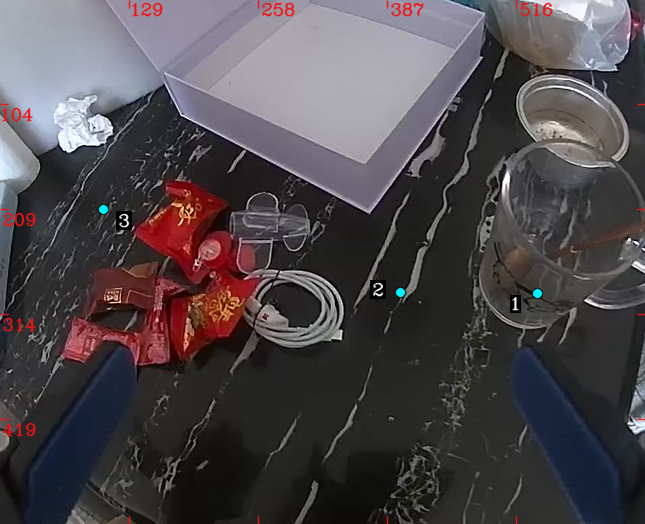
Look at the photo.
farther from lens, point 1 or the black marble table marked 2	black marble table marked 2
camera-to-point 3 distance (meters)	0.38
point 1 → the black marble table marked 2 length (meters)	0.11
